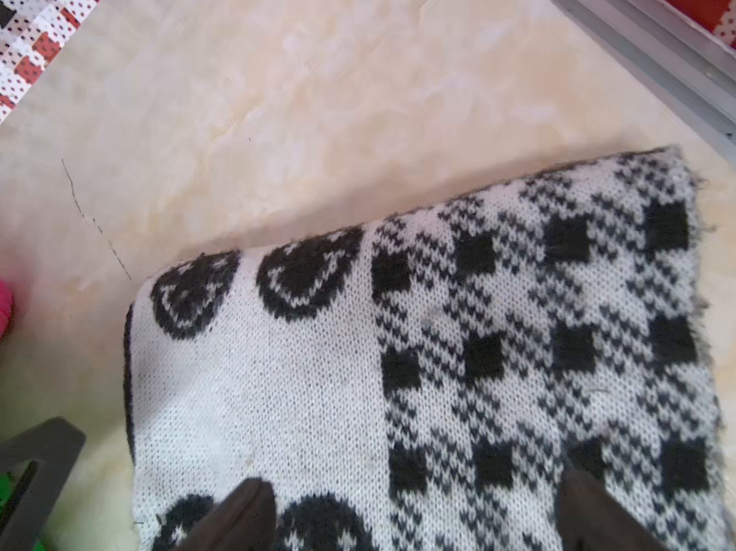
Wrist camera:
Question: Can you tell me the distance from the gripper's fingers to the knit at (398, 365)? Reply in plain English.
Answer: The gap between the jaw tips and the knit at (398, 365) is about 0.090 m.

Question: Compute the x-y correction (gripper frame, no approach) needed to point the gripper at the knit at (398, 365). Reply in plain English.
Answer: The alignment correction needed for the knit at (398, 365) in the tool frame is 0.005 m to the left and 0.023 m down.

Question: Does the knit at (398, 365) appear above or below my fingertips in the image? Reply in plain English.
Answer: In the image, the knit at (398, 365) is above the fingertips.

